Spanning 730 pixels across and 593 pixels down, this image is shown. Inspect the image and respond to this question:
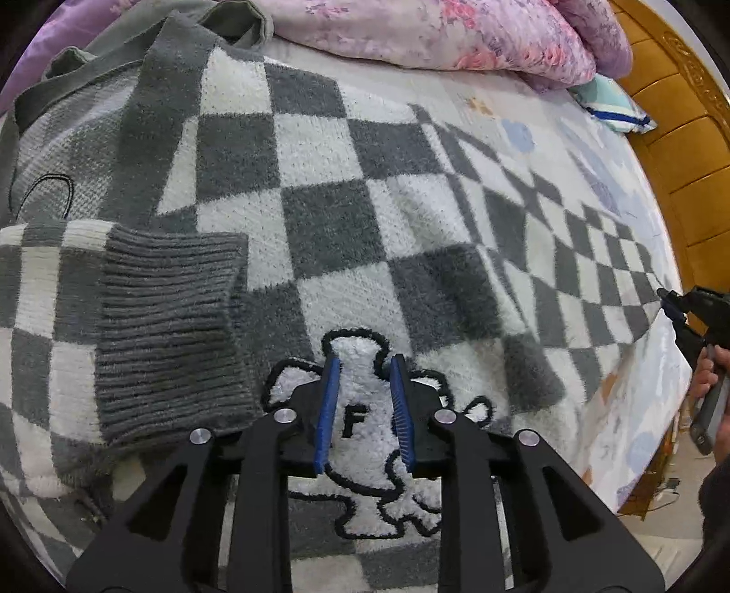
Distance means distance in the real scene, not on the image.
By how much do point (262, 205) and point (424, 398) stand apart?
0.103 metres

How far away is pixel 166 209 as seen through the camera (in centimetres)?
10.4

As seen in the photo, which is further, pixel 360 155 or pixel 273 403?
pixel 360 155

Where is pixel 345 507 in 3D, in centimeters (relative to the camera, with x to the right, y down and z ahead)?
(-0.9, 9.3, 9.7)

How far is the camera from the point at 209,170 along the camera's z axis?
0.353ft

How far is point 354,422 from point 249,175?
0.120 meters

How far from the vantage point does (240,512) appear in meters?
0.040

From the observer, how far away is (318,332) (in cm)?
11.5

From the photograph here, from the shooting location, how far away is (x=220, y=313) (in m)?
0.099

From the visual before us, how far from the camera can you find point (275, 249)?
117 millimetres

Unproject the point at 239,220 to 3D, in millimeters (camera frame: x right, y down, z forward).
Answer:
(-56, -33, 112)

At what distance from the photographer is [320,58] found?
160 millimetres

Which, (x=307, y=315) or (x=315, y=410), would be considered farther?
(x=307, y=315)

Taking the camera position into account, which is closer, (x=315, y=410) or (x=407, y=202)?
(x=315, y=410)

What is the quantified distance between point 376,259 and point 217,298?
0.235ft

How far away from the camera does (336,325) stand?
0.117 meters

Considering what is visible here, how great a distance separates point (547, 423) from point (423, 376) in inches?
3.71
